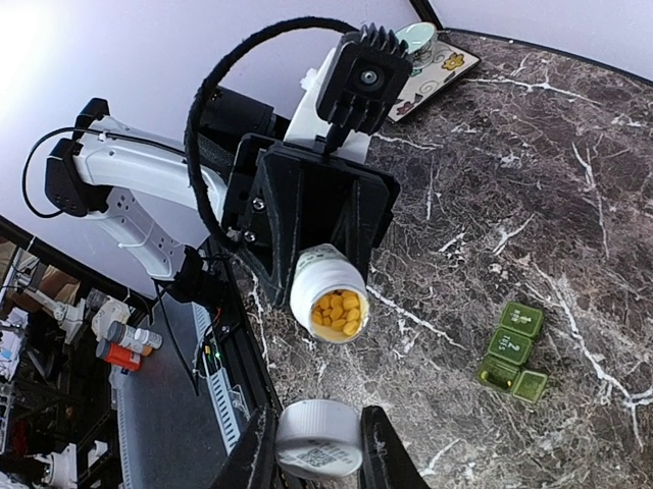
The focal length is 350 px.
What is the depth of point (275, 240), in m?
0.152
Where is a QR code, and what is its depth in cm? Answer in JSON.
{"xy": [316, 457], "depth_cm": 7.9}
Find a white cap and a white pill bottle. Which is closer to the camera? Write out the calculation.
White cap: at (318, 432), depth ~ 7.7 cm
White pill bottle: at (324, 272), depth ~ 12.1 cm
Comparison: 7.7 < 12.1
Closer: white cap
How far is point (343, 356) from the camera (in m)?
0.435
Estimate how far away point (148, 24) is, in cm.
51.2
